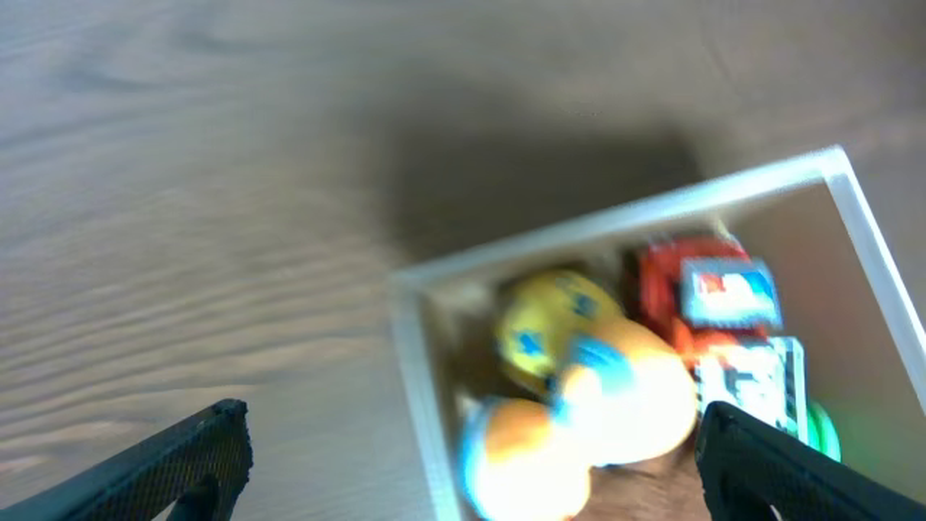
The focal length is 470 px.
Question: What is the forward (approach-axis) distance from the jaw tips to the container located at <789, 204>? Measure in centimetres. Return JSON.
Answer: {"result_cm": 13.3}

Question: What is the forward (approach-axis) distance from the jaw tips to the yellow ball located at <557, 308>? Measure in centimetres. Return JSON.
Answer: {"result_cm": 11.9}

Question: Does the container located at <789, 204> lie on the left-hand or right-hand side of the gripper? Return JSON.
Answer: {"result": "right"}

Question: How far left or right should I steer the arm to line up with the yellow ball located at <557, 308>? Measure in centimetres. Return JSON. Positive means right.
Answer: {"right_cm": 4.3}

